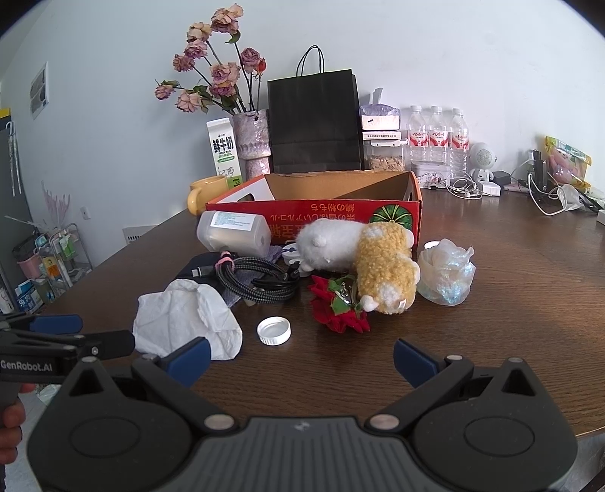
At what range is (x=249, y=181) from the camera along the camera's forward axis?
0.545 m

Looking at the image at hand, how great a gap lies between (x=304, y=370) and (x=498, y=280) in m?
0.250

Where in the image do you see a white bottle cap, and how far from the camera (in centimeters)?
(274, 330), 24.5 centimeters

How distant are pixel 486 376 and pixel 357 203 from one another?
301 millimetres

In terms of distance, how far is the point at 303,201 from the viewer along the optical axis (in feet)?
1.208

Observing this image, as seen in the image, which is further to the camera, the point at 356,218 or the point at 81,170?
the point at 81,170

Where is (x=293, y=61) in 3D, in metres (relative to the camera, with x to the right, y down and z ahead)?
(-0.030, -0.640, 0.676)

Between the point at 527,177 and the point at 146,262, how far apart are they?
3.313 ft

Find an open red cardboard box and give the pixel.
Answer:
[326, 212]

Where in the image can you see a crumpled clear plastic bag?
[446,276]

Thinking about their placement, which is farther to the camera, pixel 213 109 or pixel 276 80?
pixel 213 109

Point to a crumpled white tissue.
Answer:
(185, 322)

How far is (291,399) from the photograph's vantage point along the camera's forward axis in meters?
0.187

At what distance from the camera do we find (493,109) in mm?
580

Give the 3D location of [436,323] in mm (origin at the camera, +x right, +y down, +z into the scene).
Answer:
(122, 47, 235)

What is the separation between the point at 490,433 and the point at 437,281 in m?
0.218

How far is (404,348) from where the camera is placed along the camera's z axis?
0.114 m

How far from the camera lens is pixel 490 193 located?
578 millimetres

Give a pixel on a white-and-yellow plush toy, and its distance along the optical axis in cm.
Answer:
[363,254], 25.4 cm

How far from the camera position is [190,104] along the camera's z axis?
2.057 ft

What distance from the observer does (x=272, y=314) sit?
276 mm

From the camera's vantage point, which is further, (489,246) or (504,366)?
(489,246)
